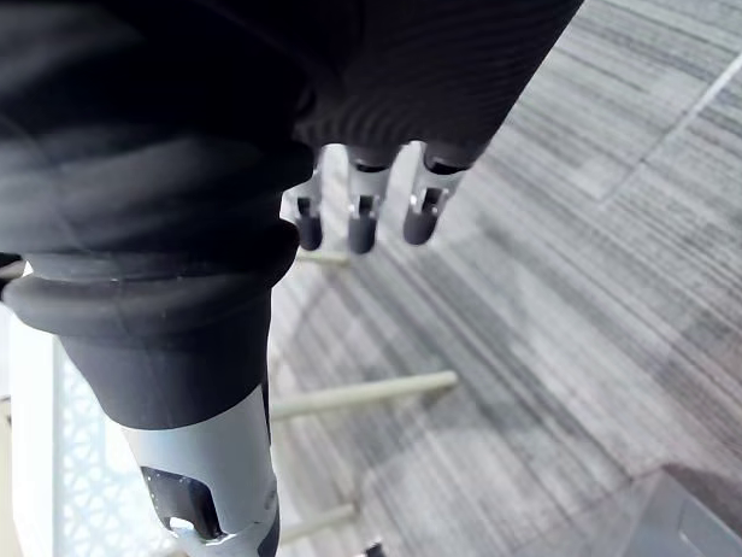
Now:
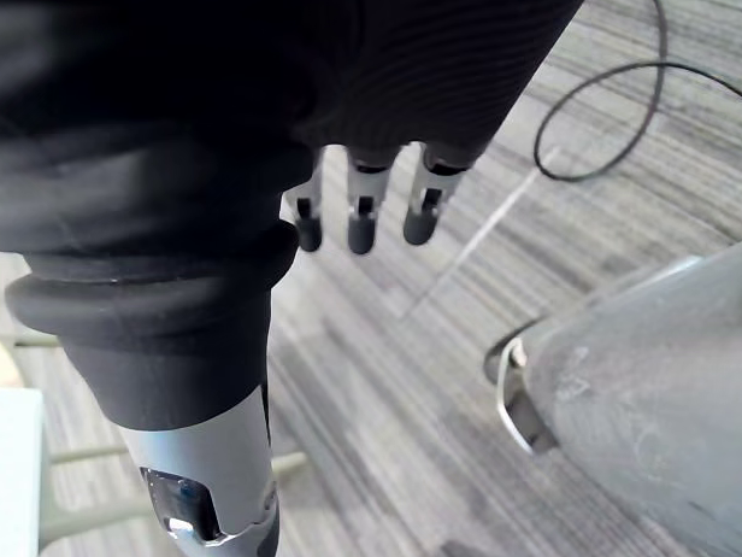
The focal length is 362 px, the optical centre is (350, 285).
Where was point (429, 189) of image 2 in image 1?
on the gripper
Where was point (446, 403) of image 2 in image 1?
[673, 298]
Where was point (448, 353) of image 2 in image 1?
[680, 234]
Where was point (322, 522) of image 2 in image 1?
[478, 444]
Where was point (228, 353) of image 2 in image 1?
on the gripper
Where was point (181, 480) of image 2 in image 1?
on the gripper
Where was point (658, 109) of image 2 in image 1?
out of view
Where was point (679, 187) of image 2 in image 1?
out of view
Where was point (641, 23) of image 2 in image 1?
out of view
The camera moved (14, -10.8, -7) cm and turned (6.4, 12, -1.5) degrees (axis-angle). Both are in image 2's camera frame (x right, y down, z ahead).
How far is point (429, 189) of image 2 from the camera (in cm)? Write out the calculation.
Match in image 1: it moves with the camera, so can't triangulate
Estimated depth ≈ 14.0 cm
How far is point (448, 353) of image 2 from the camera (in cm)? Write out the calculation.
Match in image 1: (680, 234)
Lens distortion: small
Without the rotation = (680, 234) rotated by (-6.4, -12, 1.5) degrees = (561, 286)
Disparity in x = 561 - 448 = 113 px
Pixels from centre = 561 - 350 = 211 px
Depth = (focal length * move right - pixels from centre * move ahead) / disparity = (362 * 14 - 211 * (-7)) / 113 = (5068 - (-1477)) / 113 = 6545 / 113 = 57.9 cm
